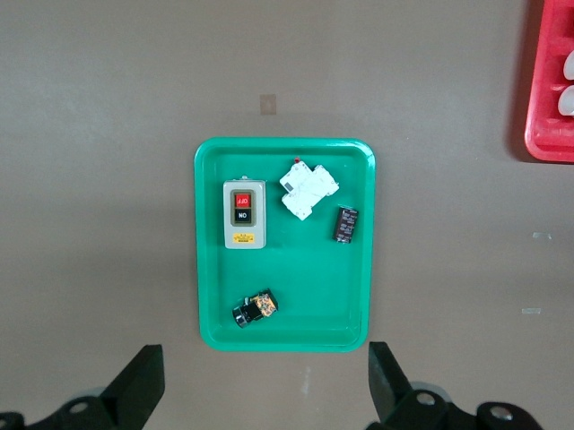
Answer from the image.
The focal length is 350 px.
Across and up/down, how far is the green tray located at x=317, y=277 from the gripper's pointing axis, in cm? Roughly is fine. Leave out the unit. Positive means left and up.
(-5, -7)

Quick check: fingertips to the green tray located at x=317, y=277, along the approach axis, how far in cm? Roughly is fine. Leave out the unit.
39

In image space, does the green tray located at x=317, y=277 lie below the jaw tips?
no

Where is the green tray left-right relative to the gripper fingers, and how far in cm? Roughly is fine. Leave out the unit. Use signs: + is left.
-5

